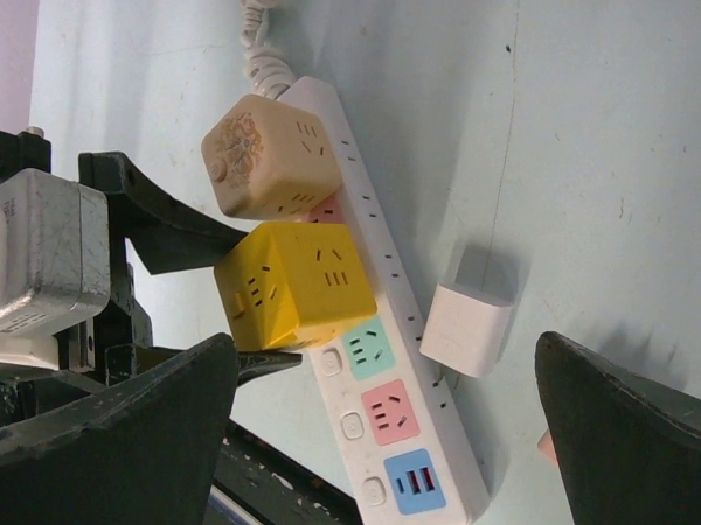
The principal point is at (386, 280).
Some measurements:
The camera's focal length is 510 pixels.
(1) so where's the strip relative to the camera? x, y, z please, in meters, axes x right, y down, z forward.
Solution: (0.009, 0.070, 0.298)
